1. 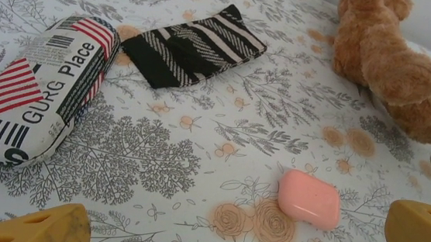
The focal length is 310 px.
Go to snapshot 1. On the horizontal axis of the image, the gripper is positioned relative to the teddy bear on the left.
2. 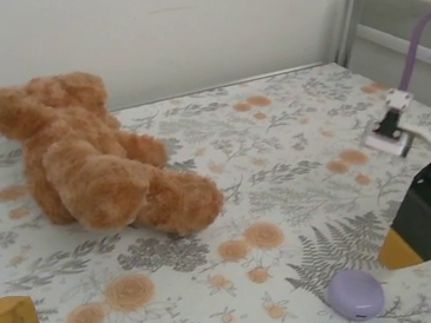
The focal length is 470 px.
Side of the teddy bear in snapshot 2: left.
